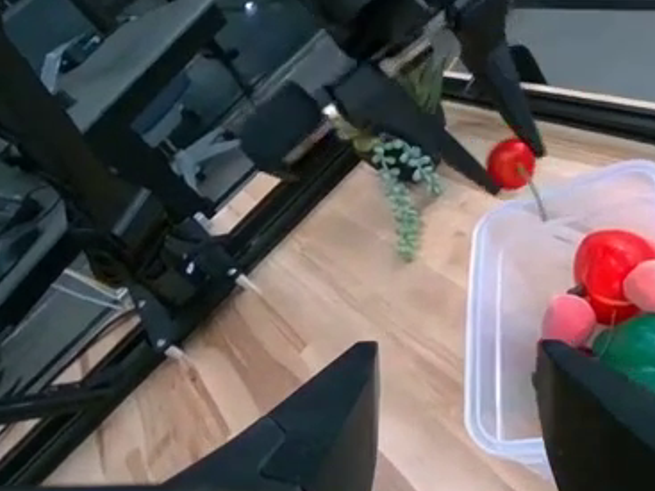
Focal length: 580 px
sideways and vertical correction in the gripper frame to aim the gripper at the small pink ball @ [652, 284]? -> right: 120 mm / down: 66 mm
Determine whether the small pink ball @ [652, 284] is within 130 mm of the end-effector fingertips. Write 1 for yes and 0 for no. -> 0
